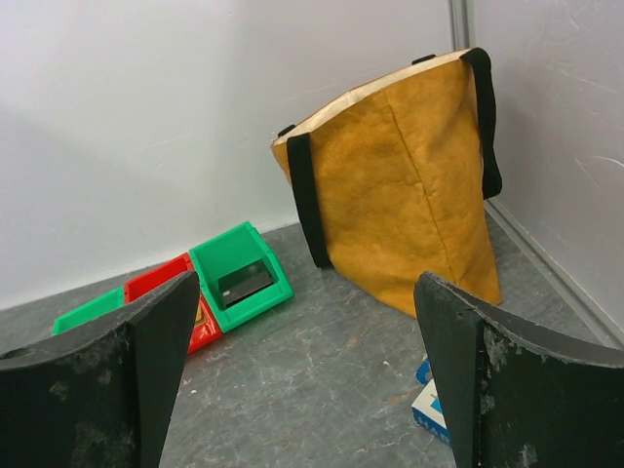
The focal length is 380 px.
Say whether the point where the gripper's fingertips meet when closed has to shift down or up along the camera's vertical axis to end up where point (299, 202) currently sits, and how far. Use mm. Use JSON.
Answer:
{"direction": "up", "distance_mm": 63}

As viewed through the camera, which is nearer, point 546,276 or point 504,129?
point 546,276

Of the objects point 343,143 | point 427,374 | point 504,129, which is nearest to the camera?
point 427,374

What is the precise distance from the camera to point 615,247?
0.414 m

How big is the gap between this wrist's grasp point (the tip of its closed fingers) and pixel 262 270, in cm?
53.0

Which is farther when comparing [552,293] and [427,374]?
[552,293]

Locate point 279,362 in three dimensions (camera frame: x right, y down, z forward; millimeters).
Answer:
(-42, 173, 522)

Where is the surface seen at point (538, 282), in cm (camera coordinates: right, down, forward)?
(30.1, 6.2, 49.9)

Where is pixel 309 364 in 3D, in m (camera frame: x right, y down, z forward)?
(-0.001, 0.171, 0.506)

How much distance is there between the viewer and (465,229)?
457 mm

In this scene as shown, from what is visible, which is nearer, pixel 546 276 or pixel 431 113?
pixel 431 113

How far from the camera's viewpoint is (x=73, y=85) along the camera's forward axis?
26.08 inches

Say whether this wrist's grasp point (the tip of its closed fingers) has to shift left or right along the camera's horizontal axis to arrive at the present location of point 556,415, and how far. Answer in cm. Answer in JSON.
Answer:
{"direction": "right", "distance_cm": 4.5}

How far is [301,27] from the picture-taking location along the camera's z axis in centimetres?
63.6

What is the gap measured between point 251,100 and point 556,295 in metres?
0.569

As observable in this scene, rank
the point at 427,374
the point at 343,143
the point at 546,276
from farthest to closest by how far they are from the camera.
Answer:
the point at 546,276 → the point at 343,143 → the point at 427,374

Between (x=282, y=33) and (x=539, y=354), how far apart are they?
26.72 inches

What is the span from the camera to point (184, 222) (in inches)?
32.23

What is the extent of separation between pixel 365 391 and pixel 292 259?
30.1 centimetres

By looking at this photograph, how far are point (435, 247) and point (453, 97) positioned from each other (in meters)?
0.175

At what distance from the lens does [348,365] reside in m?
0.487

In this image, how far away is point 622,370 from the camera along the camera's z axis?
0.173 ft

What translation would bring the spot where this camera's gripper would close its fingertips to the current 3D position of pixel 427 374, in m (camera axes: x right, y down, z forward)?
(0.130, 0.135, 0.266)

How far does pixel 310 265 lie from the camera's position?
0.669 meters

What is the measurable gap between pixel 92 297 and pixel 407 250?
2.223 feet

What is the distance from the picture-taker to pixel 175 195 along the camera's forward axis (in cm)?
78.4

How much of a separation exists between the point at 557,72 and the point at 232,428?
0.573 meters
